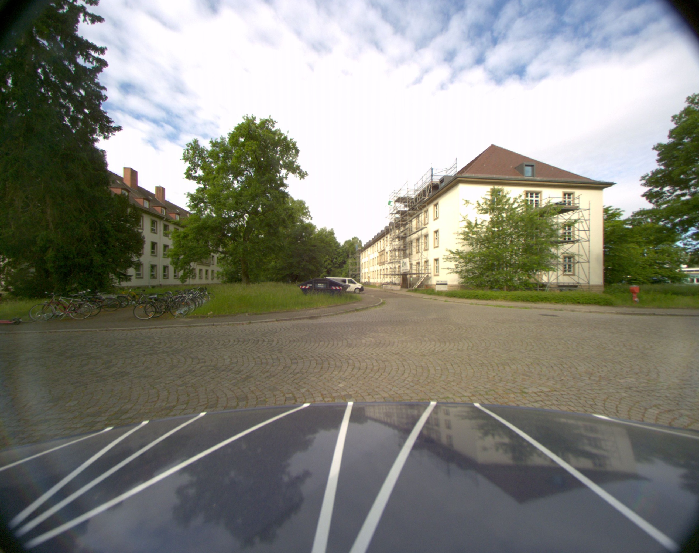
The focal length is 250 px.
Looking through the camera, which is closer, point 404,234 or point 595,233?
point 595,233

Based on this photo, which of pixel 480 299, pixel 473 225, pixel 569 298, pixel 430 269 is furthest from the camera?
pixel 430 269

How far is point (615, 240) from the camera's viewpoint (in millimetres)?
31558

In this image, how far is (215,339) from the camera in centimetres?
708

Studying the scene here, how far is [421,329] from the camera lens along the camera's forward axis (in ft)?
26.3

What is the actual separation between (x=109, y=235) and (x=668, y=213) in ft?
126

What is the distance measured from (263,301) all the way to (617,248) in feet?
159

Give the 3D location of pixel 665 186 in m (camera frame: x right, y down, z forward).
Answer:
(28.55, -8.38, 22.30)

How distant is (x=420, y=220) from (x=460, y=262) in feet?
51.9

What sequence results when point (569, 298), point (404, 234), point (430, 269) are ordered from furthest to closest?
1. point (404, 234)
2. point (430, 269)
3. point (569, 298)

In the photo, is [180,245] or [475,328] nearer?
[475,328]

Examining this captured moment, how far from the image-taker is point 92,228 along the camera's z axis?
1584 cm

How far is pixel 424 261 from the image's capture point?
3413 centimetres

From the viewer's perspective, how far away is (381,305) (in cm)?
1717

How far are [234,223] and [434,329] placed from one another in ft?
106

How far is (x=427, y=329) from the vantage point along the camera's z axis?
315 inches

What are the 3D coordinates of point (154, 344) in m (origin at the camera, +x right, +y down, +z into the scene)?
(-5.26, 1.73, 6.56)

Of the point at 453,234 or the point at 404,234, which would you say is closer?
the point at 453,234

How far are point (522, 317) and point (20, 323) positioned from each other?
64.8 ft

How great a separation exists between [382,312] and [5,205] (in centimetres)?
2192

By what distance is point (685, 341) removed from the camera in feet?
21.8

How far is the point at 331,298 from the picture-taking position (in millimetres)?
16255

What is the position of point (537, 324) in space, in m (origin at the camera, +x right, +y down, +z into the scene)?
(6.81, 1.66, 8.96)
